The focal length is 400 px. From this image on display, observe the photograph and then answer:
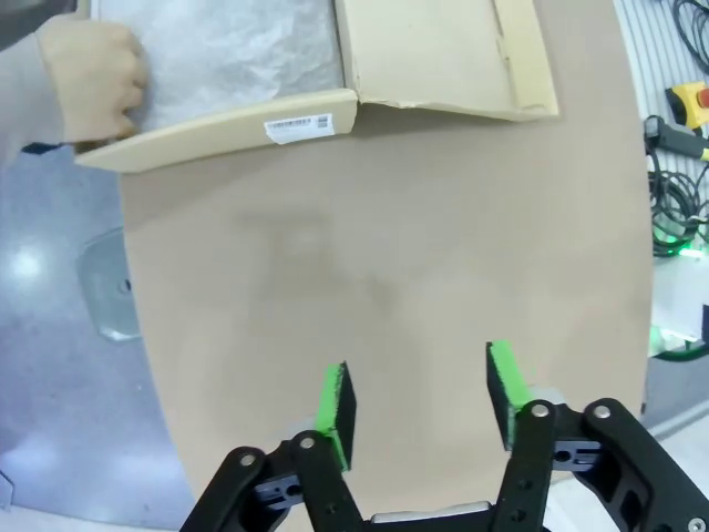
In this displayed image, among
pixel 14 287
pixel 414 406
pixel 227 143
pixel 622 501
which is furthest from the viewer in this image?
pixel 14 287

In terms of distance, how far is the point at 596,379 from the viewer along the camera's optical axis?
0.426 m

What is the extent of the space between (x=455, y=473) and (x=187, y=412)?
1.032ft

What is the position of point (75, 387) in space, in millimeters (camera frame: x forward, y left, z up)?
(1298, 1128, -462)

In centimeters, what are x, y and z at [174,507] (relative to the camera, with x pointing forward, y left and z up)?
(140.4, 78.3, -101.0)

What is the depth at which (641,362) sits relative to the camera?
430mm

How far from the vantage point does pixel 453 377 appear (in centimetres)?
40.8

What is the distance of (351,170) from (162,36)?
211 millimetres

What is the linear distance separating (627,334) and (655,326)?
0.682ft

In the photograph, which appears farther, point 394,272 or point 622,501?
point 394,272

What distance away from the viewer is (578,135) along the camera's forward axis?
0.383 metres

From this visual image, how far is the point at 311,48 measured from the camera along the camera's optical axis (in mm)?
283

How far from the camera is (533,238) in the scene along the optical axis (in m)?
0.394

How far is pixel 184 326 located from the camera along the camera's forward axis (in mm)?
378

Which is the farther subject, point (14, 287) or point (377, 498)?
point (14, 287)

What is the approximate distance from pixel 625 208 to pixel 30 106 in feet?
1.869

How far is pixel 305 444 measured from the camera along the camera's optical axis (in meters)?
0.097

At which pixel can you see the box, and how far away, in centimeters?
[223,133], 27.4 centimeters
